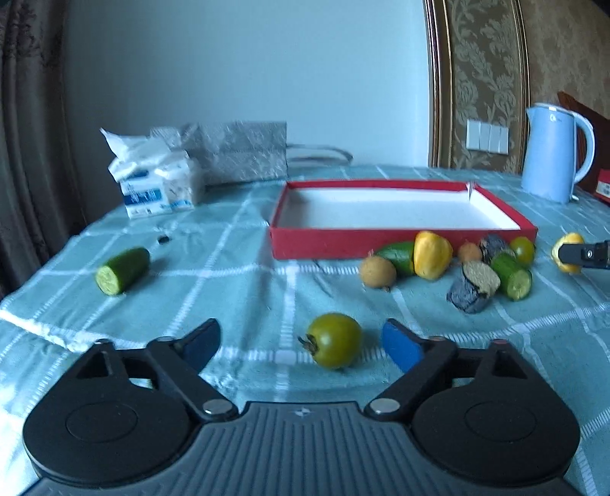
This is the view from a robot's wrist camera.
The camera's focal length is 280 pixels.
(1) Which has the larger depth value, pixel x=464, y=304 or pixel x=178, y=44? Answer in JSON.
Solution: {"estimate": "pixel x=178, y=44"}
(2) Say the depth of pixel x=211, y=202. [centimetres] Answer in JSON.
Solution: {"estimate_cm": 46.1}
(3) Checking: how far is pixel x=161, y=363 from my camera right now? [centimetres] Answer in JSON.
Solution: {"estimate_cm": 7.6}
(4) Tell me the distance from the viewpoint to pixel x=341, y=84. [centimetres] Answer in JSON.
Solution: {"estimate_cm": 71.6}
(5) How far off is pixel x=506, y=184 from whoever took this picture? [centimetres] Answer in JSON.
Solution: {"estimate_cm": 54.5}
(6) What's the z-distance of pixel x=211, y=134 from the camera? [centimetres] Answer in JSON.
Solution: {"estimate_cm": 51.3}
